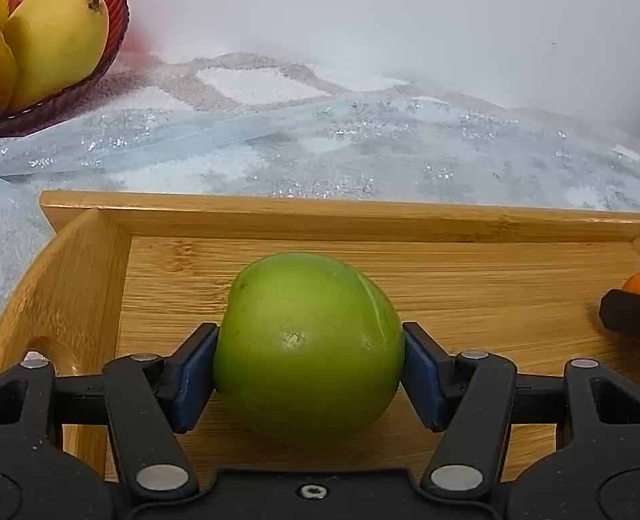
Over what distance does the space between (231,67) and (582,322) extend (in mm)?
372

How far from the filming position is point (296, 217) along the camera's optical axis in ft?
0.757

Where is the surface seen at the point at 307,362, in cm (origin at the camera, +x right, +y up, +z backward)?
(-0.3, -2.5, -12.0)

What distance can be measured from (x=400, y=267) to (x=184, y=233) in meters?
0.102

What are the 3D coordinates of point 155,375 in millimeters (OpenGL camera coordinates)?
(-36, -26, -104)

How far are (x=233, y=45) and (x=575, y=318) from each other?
0.425 meters

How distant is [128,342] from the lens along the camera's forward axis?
181mm

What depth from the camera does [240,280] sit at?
140 millimetres

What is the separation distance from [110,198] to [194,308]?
2.56 inches

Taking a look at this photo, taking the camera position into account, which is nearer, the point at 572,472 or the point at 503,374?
the point at 572,472

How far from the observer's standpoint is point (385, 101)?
0.418 m

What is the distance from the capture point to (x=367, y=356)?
123mm

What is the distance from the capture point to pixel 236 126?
324 mm

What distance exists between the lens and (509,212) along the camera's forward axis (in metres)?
0.260

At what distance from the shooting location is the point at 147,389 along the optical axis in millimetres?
90

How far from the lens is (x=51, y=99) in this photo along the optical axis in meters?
0.296

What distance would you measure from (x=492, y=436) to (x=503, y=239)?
0.206 m

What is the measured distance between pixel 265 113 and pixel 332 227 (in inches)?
5.84

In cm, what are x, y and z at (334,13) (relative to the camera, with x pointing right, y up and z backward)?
(1.5, 25.6, -47.9)

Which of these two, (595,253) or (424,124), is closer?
(595,253)

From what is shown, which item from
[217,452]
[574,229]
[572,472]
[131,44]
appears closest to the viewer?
[572,472]

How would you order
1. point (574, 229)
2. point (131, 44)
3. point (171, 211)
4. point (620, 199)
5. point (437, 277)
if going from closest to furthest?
1. point (171, 211)
2. point (437, 277)
3. point (574, 229)
4. point (620, 199)
5. point (131, 44)

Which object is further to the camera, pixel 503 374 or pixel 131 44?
pixel 131 44
